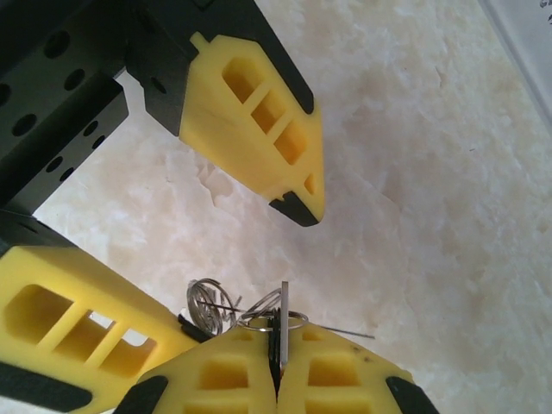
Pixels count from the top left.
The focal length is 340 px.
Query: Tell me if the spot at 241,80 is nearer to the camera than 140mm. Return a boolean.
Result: True
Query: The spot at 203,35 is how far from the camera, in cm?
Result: Close to 8.1cm.
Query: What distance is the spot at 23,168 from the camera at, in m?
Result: It's 0.098m away.
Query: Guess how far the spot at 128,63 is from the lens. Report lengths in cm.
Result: 10.2cm, roughly.
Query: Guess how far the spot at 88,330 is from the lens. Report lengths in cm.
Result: Looks like 7.8cm.
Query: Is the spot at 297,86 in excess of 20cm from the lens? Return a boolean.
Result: False
